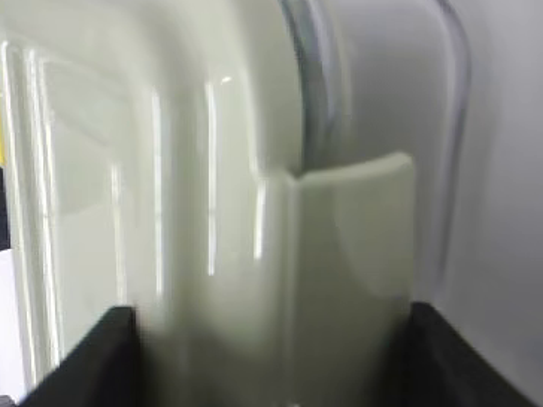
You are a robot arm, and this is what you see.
Hey, which is nearer the camera, pixel (458, 96) or pixel (188, 349)?
pixel (188, 349)
So how far away from us is pixel (5, 32) in this picture?
approx. 5.6 inches
When you look at this photo, can you tell me which of the two, pixel (111, 124) or pixel (430, 133), is positioned farther away from the camera that took it?
pixel (430, 133)
Could you estimate how far pixel (99, 137) is from the camera?
approx. 4.7 inches
How far back from the lens is pixel (384, 406)?
approx. 4.3 inches
What's the distance between pixel (188, 349) and pixel (430, 133)?
approx. 2.6 inches
Next, the distance between pixel (458, 96) and pixel (5, 32).
approx. 3.5 inches
